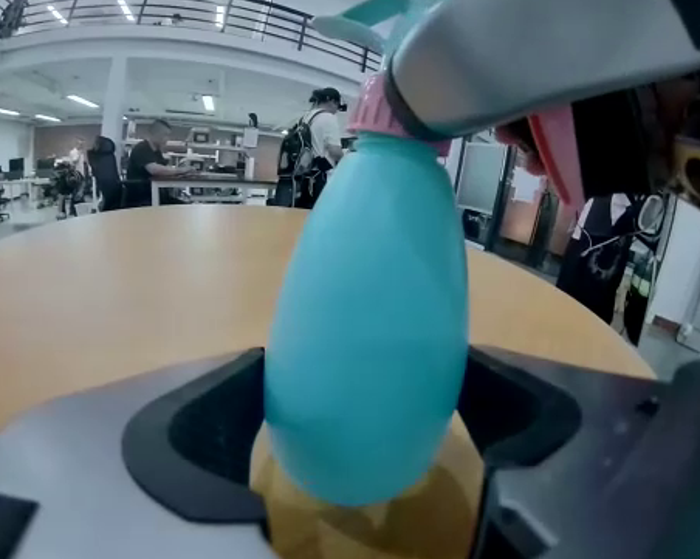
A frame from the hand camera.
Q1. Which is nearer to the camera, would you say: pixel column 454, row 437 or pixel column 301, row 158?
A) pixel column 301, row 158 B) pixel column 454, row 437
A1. B

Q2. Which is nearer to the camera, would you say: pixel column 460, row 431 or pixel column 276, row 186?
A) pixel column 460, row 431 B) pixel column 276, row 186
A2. A

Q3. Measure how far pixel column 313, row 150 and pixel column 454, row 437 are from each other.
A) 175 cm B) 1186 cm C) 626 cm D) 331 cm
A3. A

